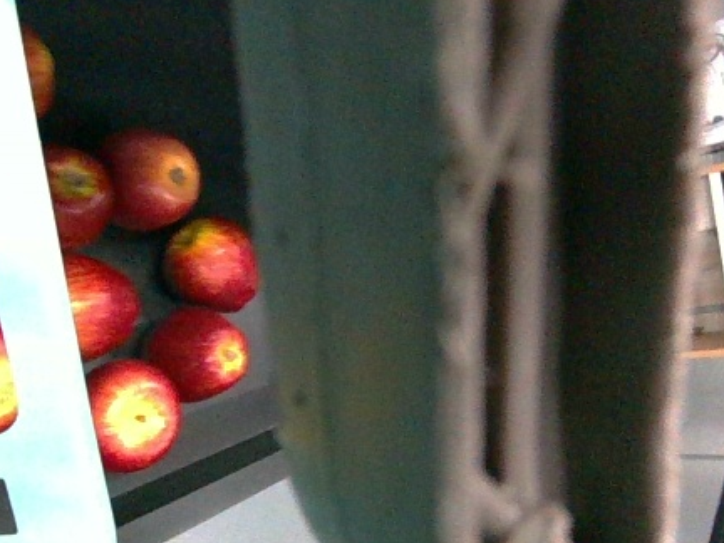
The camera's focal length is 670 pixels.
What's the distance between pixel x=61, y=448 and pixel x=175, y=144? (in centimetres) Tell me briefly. About 28.4 cm.
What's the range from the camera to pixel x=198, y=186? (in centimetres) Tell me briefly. It's roughly 46.9 cm from the lens.
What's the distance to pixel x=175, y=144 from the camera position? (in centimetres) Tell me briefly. 45.4 cm from the camera.
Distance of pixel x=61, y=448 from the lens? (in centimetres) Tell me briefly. Looks like 20.9 cm.
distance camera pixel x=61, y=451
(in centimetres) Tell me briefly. Approximately 21.0 cm.
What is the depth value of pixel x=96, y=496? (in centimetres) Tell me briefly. About 21.4 cm.
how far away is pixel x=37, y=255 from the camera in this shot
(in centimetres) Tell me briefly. Depth: 19.5 cm.
